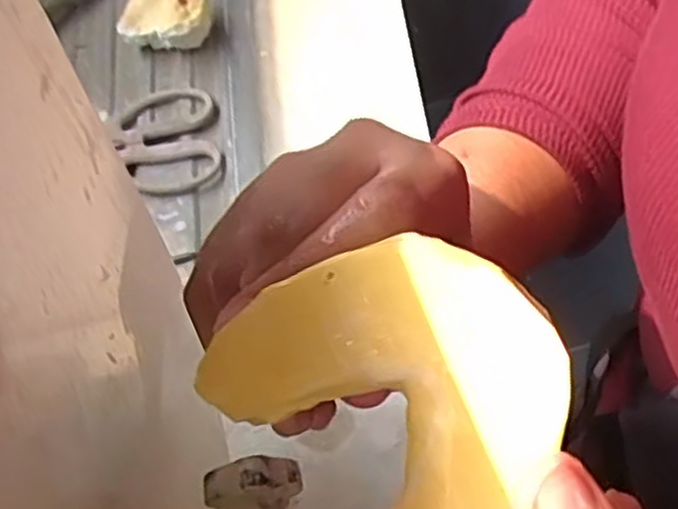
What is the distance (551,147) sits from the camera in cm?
28.1

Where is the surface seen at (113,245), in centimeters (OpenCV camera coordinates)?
(-6.6, -0.2, 23.8)

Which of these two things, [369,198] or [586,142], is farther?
[586,142]

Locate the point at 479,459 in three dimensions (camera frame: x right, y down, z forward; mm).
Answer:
(24, 35, 130)

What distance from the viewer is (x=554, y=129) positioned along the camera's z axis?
0.927 ft

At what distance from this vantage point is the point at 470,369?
13.4cm

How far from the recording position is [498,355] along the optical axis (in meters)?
0.135

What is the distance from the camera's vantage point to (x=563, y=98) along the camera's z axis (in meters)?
0.287

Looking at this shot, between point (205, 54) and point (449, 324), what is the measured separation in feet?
1.543

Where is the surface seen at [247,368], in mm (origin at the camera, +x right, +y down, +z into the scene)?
(-17, 21, 145)

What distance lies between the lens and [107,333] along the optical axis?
0.773 ft

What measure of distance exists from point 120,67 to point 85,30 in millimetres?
37

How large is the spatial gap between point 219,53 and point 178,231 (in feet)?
0.494

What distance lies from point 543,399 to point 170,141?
418mm

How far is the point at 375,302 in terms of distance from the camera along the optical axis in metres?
0.141

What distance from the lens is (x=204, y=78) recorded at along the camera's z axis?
56.6 cm

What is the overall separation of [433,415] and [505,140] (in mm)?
164

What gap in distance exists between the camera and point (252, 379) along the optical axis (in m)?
0.145

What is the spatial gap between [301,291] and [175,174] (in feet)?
1.228
